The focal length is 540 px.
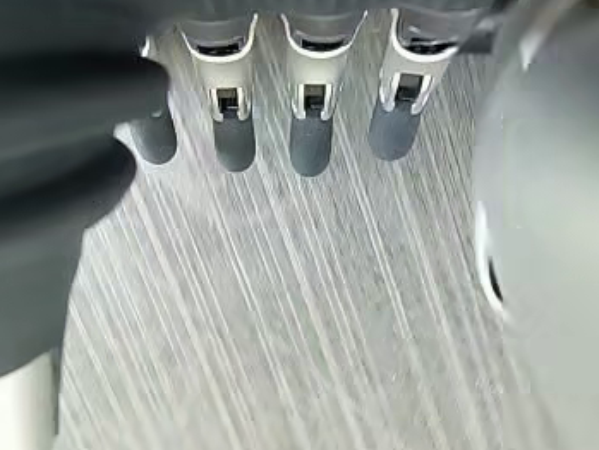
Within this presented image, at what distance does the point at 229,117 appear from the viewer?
18.1 centimetres

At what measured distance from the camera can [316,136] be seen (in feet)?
0.661

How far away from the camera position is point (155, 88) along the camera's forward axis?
0.073m

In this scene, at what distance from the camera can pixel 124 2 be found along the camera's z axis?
61mm

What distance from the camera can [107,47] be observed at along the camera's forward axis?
0.200 feet

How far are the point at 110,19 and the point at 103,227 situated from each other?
2.788 ft

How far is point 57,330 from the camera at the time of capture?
7.1cm

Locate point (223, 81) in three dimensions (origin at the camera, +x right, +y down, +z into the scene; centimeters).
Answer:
(-2.3, -4.3, 16.3)

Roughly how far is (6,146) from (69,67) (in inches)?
0.43

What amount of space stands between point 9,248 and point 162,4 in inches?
1.48

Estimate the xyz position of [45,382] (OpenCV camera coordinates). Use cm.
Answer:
(-3.4, 2.1, 7.0)

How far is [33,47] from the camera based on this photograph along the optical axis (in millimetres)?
52

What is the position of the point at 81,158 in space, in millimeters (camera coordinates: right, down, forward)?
(-26, -8, 62)

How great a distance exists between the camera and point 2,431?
0.209 feet

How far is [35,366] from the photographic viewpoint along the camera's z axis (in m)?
0.066
